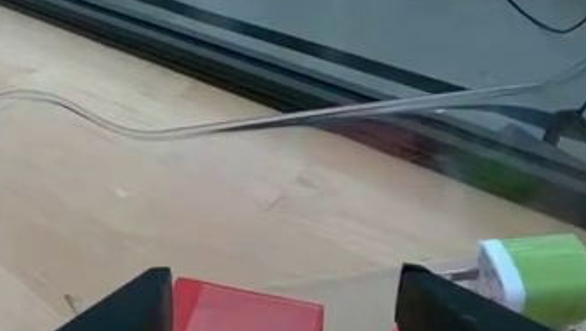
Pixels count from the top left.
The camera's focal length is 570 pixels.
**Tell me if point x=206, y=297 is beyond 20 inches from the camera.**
No.

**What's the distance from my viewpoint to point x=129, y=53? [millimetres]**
357 millimetres.

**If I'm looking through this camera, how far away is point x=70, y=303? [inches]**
9.0 inches.

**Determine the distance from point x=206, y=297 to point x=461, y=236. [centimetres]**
11.9 centimetres.

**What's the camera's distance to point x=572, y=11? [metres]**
1.945 metres.

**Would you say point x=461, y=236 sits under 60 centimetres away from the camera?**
Yes.

